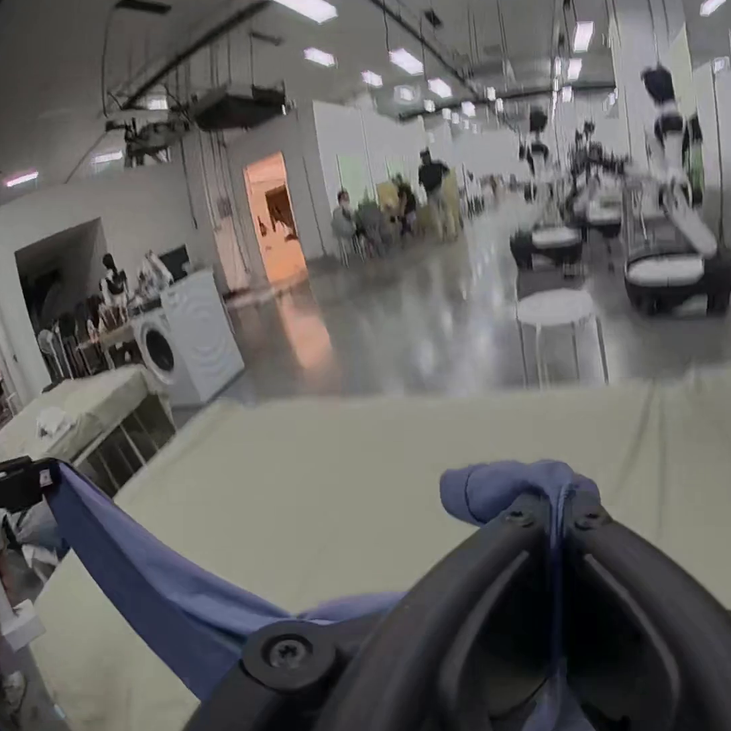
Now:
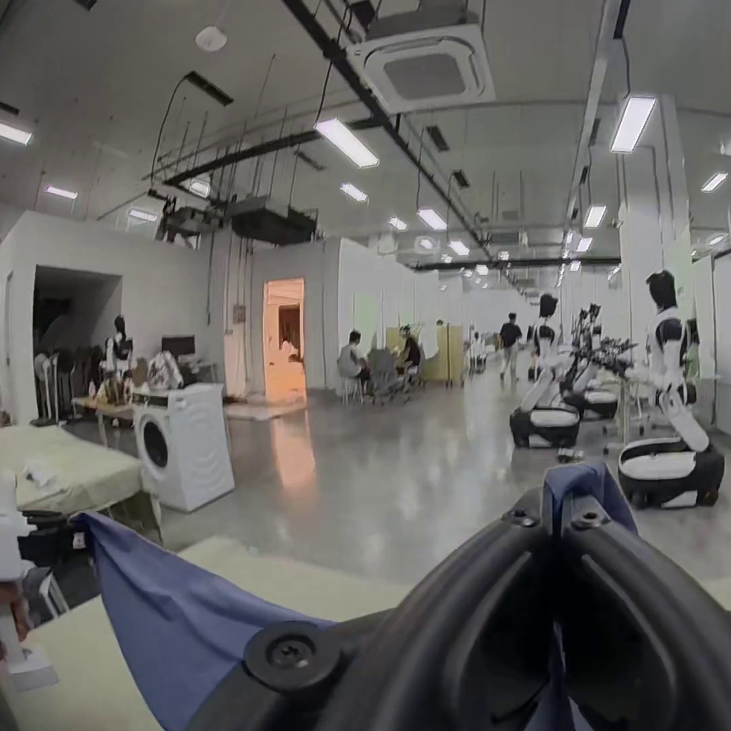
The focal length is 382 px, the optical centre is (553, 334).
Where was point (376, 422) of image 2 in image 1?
[378, 274]
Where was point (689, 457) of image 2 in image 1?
[698, 261]
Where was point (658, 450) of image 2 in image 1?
[664, 255]
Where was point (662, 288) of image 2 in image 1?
[659, 83]
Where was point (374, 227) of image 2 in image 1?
[347, 86]
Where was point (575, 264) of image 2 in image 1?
[566, 93]
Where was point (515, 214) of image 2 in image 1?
[497, 49]
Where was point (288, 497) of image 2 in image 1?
[303, 367]
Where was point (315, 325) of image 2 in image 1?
[303, 197]
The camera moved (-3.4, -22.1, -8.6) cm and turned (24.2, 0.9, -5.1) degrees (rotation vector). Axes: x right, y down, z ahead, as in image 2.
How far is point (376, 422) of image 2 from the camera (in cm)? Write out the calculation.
In image 1: (378, 274)
Lens distortion: too large to triangulate
Estimated depth ≈ 494.9 cm
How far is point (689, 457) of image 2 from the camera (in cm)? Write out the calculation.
In image 1: (698, 261)
Lens distortion: too large to triangulate
Estimated depth ≈ 235.1 cm
